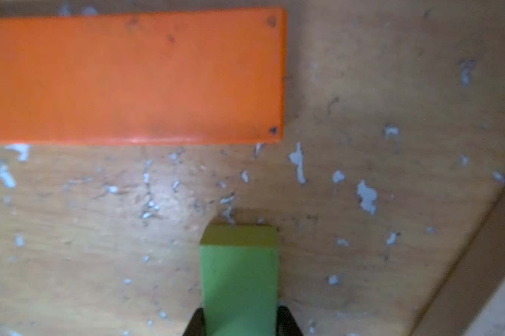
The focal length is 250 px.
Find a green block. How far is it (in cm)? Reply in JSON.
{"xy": [240, 253], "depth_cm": 7.7}
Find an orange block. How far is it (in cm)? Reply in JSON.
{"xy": [177, 78], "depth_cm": 6.2}
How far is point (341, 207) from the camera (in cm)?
8.2
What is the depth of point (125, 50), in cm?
6.1
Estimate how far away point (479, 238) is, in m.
0.080
